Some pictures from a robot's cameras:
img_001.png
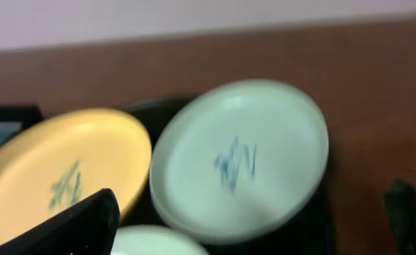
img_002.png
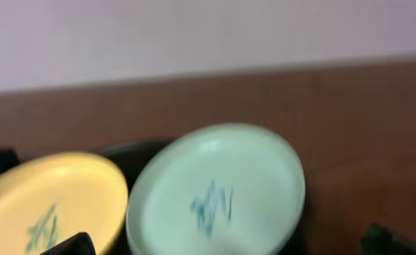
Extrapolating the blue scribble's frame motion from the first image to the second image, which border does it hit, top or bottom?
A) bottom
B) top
A) bottom
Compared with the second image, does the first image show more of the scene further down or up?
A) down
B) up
A) down
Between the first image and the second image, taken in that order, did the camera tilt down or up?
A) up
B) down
A) up
